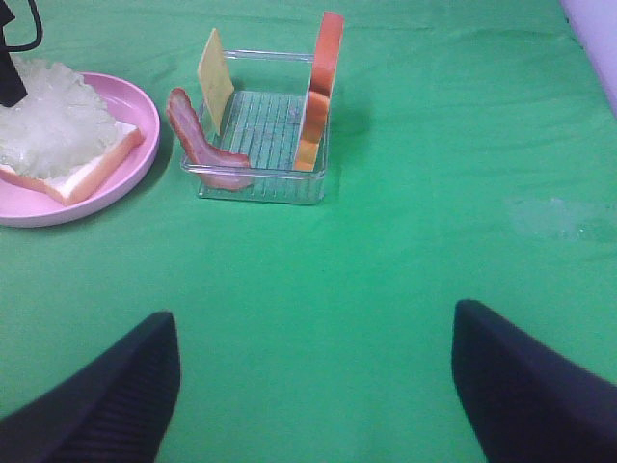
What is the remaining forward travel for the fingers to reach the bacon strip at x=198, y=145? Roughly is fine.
Roughly 35 cm.
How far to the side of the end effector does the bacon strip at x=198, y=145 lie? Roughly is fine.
I'd say 10 cm to the left.
